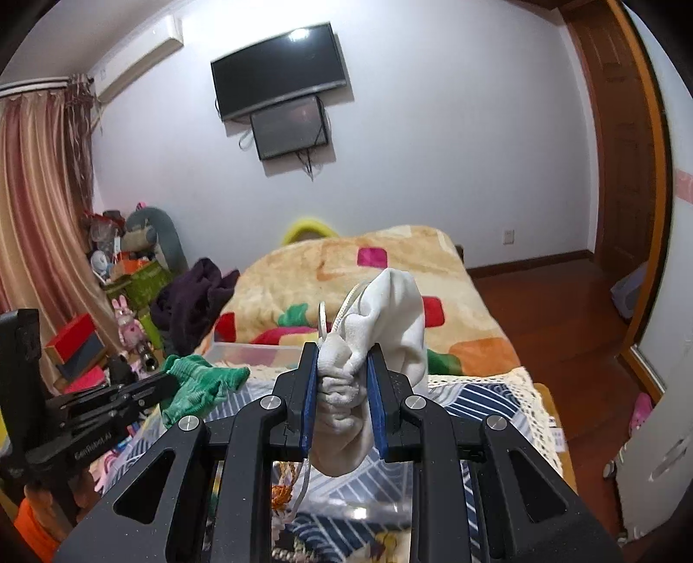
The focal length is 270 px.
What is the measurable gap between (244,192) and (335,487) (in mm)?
1531

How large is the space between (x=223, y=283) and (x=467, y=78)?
1601 millimetres

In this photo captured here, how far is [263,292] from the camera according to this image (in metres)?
0.72

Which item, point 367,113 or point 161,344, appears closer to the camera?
point 161,344

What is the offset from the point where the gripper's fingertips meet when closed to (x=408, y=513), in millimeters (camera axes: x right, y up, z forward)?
(55, -143, 22)

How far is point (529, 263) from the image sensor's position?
1493 millimetres

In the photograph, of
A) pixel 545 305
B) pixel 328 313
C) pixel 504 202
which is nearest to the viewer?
pixel 328 313

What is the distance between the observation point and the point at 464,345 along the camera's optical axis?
419 millimetres

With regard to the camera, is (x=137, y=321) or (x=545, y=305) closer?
(x=137, y=321)

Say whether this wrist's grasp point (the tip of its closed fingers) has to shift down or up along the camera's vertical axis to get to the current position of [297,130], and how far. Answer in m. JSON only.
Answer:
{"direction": "up", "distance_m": 0.839}

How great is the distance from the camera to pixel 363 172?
1.34m

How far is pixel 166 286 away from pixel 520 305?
169.5 centimetres

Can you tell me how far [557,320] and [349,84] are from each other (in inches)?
64.74

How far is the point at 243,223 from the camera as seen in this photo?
4.962ft

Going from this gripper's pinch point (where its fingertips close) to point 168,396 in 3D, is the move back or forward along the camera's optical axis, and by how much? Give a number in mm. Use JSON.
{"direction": "forward", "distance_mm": 30}

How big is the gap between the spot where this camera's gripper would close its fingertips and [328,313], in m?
0.44

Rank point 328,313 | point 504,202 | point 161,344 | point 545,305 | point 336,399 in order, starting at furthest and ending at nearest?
point 504,202
point 545,305
point 161,344
point 328,313
point 336,399

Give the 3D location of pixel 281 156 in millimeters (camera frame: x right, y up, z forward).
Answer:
(-310, 714, 1320)

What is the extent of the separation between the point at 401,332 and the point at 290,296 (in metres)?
0.57

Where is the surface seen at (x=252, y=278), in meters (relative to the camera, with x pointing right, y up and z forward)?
(-0.268, 0.028, 0.804)

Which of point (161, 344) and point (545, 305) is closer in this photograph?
point (161, 344)

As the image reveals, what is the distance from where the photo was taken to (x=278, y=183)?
54.92 inches

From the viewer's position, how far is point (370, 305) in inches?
4.72

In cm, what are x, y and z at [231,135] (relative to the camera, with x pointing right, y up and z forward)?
(-60.7, 86.6, 126.4)

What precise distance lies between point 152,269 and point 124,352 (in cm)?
67.5

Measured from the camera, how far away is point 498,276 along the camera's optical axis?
1.53m

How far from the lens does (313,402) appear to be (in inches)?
3.47
